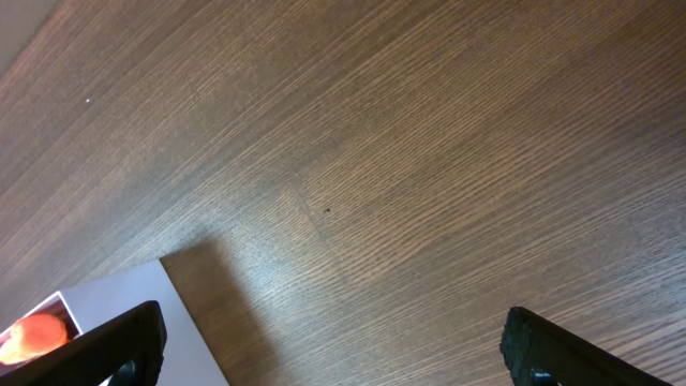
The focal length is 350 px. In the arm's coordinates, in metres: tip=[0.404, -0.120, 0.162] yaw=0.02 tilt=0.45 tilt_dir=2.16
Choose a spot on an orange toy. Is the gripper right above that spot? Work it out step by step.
Orange toy: at (39, 330)
Where the gripper would land: (399, 225)
Error right in the picture ≈ -0.271 m
Error up in the picture ≈ -0.086 m
Picture right, in the arm's axes = (cos(yaw), sin(yaw)) = (cos(0.02), sin(0.02)) = (1.000, 0.020)
Picture up, in the arm's axes = (-sin(yaw), cos(yaw)) = (-0.020, 1.000)
Move = error right * picture right + error up * picture up = -0.271 * (1.000, 0.020) + (-0.086) * (-0.020, 1.000) = (-0.269, -0.091) m
New position = tip + move = (0.404, -0.120) + (-0.269, -0.091) = (0.135, -0.211) m
Distance to move = sqrt((-0.269)^2 + (-0.091)^2) = 0.284 m
Lined up (within 0.02 m)? 0.284 >= 0.02, so no
